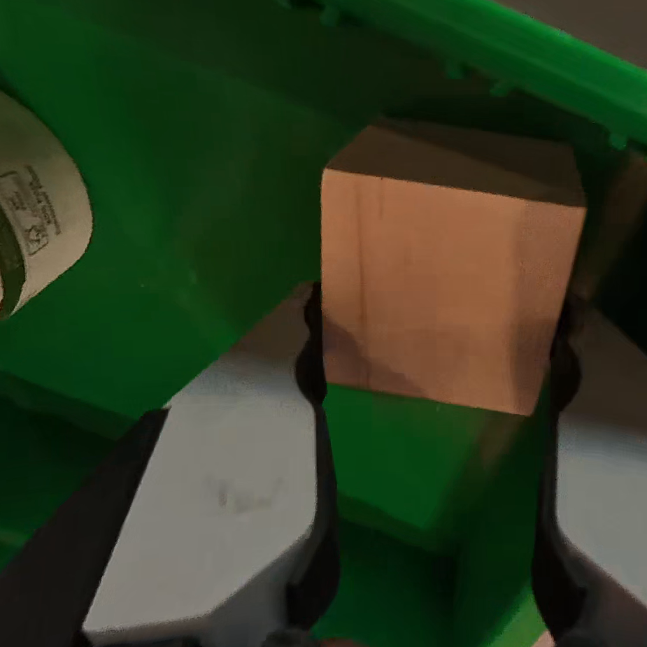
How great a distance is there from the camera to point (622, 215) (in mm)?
140

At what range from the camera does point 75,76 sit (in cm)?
17.6

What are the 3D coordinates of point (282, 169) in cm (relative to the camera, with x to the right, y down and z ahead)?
(-0.9, -4.3, 16.8)

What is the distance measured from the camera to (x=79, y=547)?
7.7cm

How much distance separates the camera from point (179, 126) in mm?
173

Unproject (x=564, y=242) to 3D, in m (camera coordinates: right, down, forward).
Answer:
(0.047, -0.016, 0.102)

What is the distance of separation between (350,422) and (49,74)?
0.138 meters

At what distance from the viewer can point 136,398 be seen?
0.235 metres

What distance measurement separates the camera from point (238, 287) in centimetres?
19.5

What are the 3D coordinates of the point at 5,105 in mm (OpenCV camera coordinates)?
(-83, -59, 179)

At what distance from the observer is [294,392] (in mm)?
98

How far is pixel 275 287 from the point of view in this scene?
18.9cm

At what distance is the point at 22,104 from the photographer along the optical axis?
18.6 centimetres
